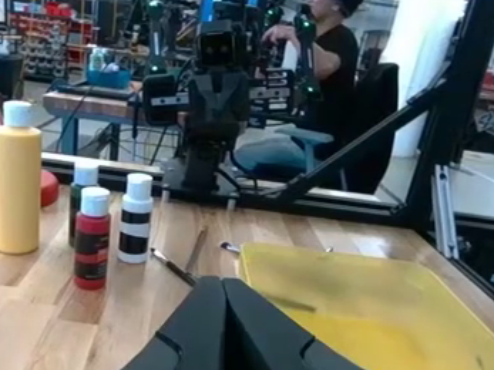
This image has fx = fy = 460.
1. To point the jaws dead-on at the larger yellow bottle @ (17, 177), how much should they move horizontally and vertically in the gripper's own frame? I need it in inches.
7.3 in to the left / 2.4 in down
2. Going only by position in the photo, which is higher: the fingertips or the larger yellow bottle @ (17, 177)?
the larger yellow bottle @ (17, 177)
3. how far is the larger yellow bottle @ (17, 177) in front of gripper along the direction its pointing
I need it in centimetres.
38.5 cm
